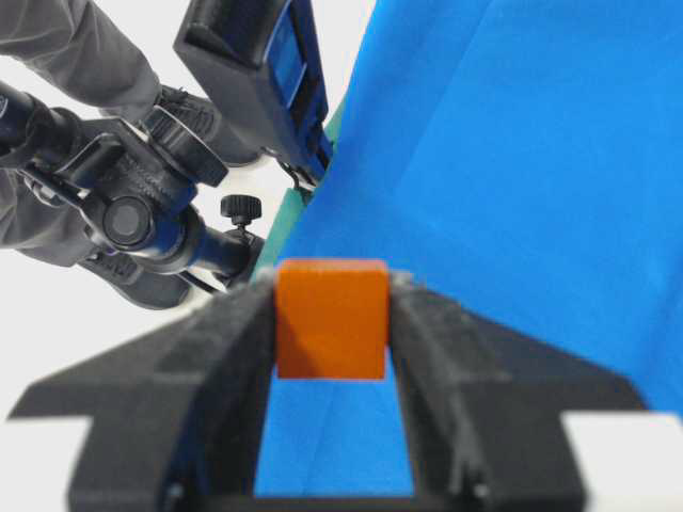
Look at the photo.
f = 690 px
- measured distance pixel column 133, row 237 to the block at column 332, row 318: 17.4 cm
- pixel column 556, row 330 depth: 41.5 cm
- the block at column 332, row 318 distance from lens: 14.1 cm
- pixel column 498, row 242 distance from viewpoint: 42.5 cm
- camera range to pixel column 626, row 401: 8.3 cm
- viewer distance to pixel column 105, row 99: 124.7 cm
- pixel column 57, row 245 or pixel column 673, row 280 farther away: Pixel column 57, row 245
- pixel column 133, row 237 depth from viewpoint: 29.2 cm
